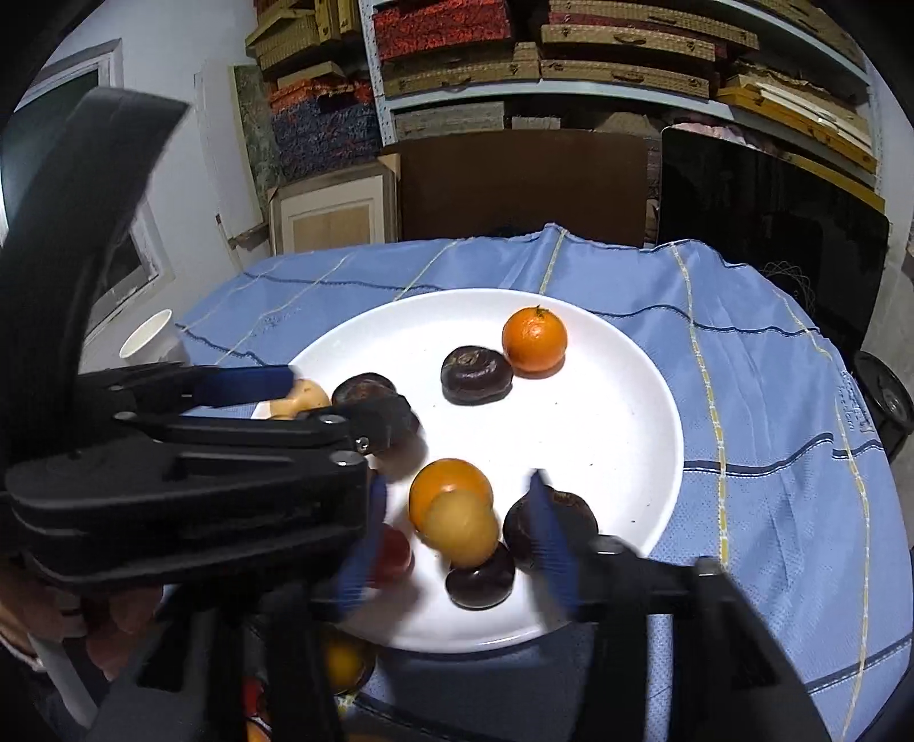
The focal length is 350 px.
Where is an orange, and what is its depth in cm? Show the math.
Position in the image: (451, 485)
Edges: (408, 505), (483, 474)
Apparent size = √((483 - 408)² + (505 - 474)²) = 81 px
Real size ≈ 3.5 cm
Distance = focal length · real size / apparent size = 350 · 3.5 / 81 = 15.1 cm
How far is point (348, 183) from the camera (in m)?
1.085
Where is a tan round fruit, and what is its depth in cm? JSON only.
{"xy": [461, 528], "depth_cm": 12.1}
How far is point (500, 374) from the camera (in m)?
0.218
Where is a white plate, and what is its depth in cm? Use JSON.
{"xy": [616, 399], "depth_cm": 20.5}
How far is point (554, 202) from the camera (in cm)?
96.8
